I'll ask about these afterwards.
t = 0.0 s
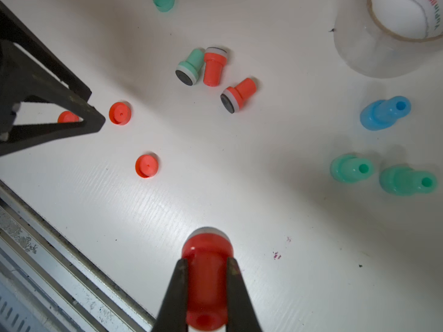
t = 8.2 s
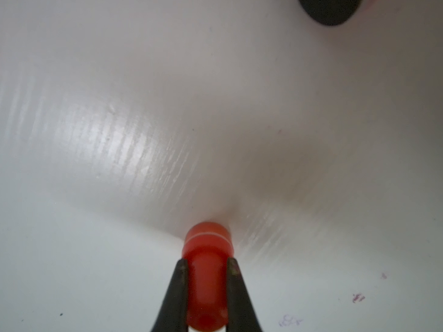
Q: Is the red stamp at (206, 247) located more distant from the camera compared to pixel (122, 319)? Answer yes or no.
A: no
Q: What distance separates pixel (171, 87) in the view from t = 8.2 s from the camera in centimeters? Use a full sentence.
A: The depth at pixel (171, 87) in the view from t = 8.2 s is 8 centimetres.
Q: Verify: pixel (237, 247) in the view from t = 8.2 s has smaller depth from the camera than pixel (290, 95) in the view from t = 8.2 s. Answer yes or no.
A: no
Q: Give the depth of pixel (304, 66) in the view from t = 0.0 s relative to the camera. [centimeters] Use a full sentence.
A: Pixel (304, 66) in the view from t = 0.0 s sits 23 centimetres from the camera.
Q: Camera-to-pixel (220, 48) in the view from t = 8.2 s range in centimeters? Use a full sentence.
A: Relative to the camera, pixel (220, 48) in the view from t = 8.2 s sits at a depth of 8 centimetres.
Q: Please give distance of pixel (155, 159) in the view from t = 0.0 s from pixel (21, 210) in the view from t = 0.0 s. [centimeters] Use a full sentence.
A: The distance of pixel (155, 159) in the view from t = 0.0 s from pixel (21, 210) in the view from t = 0.0 s is about 20 centimetres.
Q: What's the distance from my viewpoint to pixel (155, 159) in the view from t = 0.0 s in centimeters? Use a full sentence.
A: Pixel (155, 159) in the view from t = 0.0 s appears at a camera distance of 24 centimetres.
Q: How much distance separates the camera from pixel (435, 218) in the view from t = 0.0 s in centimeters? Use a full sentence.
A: Seen from the camera, pixel (435, 218) in the view from t = 0.0 s lies at a depth of 21 centimetres.
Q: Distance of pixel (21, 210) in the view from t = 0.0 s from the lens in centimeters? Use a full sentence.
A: The z-distance from the camera to pixel (21, 210) in the view from t = 0.0 s is 26 centimetres.
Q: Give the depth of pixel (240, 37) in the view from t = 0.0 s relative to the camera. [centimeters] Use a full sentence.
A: The depth at pixel (240, 37) in the view from t = 0.0 s is 23 centimetres.
